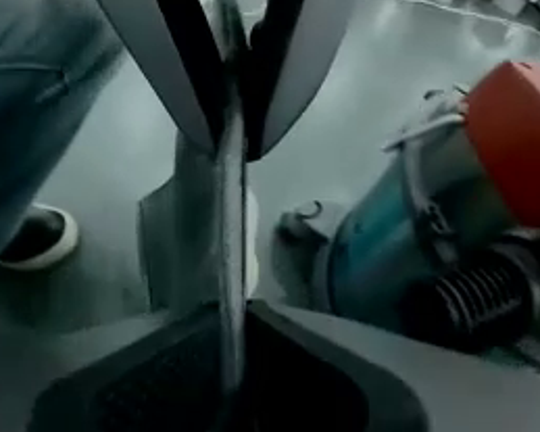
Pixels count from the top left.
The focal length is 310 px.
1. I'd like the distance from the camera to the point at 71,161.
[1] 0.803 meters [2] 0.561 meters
[2] 0.561 meters
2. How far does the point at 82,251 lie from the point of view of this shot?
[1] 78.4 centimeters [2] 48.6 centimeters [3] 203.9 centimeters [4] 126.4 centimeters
[2] 48.6 centimeters
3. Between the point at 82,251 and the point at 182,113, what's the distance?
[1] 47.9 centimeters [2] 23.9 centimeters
[1] 47.9 centimeters
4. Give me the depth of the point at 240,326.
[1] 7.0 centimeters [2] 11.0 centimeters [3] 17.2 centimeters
[2] 11.0 centimeters
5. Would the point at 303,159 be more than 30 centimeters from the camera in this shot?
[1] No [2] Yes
[2] Yes
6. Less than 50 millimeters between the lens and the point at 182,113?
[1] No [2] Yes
[1] No
